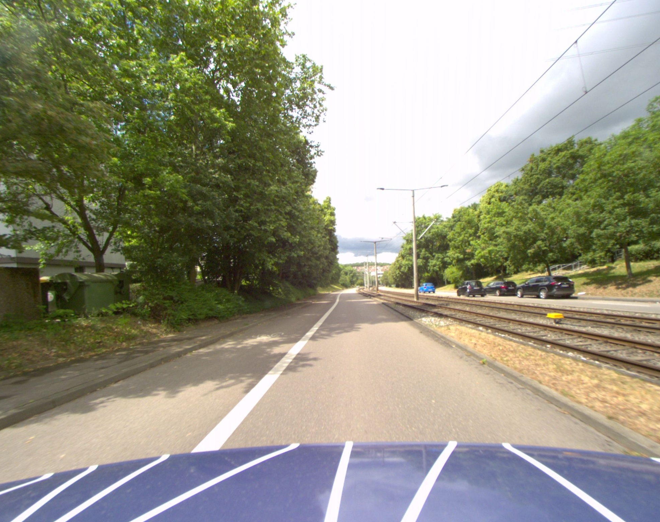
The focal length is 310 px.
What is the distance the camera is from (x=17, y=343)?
6767 millimetres

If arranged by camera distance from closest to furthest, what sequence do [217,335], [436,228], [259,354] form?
1. [259,354]
2. [217,335]
3. [436,228]

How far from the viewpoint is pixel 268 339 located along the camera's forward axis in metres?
10.1

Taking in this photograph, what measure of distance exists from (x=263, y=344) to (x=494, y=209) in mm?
35296

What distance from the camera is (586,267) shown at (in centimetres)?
3446

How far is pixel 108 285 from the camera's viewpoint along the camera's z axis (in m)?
9.93

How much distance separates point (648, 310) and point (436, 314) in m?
8.93

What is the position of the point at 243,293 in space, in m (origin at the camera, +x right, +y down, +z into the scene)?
(-5.86, 2.26, 21.31)

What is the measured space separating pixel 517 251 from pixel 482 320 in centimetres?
1961

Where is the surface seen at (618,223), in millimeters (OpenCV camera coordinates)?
(19821, -2564, 20032)

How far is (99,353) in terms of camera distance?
25.4 ft

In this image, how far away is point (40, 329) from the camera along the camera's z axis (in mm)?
7578

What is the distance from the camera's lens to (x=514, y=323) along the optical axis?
10.4 metres

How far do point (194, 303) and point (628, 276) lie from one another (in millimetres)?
27661

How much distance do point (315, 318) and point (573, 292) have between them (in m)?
17.7

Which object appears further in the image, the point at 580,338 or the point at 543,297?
the point at 543,297

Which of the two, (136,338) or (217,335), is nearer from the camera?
(136,338)

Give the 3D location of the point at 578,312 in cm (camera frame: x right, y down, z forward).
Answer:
(1087, 223, 1252)

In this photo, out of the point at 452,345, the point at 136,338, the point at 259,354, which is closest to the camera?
the point at 452,345

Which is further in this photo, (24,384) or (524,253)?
(524,253)

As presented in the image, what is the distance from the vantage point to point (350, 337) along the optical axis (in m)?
9.60

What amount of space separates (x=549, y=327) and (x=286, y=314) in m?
13.6

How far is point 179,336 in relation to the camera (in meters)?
10.6
